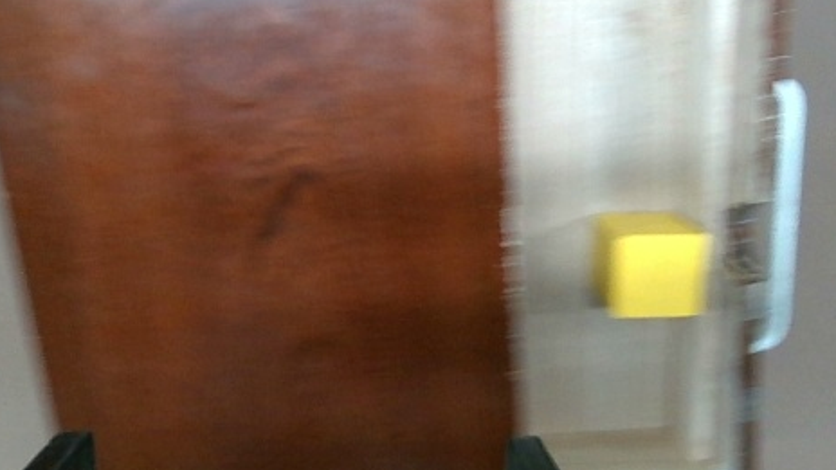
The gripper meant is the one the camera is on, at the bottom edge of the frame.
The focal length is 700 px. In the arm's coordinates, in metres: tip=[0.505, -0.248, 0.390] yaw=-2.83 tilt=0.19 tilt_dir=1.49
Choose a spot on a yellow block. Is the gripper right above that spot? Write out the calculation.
Yellow block: pixel (651, 256)
Where the gripper would land: (351, 217)
Gap right in the picture ≈ 0.163 m
Gap up in the picture ≈ -0.038 m
Picture right, in the arm's axes = (cos(yaw), sin(yaw)) = (cos(-2.83), sin(-2.83)) = (-0.952, -0.307)
Picture up, in the arm's axes = (-sin(yaw), cos(yaw)) = (0.307, -0.952)
Move = gap right * picture right + gap up * picture up = 0.163 * (-0.952, -0.307) + (-0.038) * (0.307, -0.952) = (-0.167, -0.014) m
New position = tip + move = (0.505, -0.248) + (-0.167, -0.014) = (0.338, -0.262) m
Distance to move = sqrt((-0.167)^2 + (-0.014)^2) = 0.168 m
Lined up (within 0.02 m)? 0.168 >= 0.02, so no
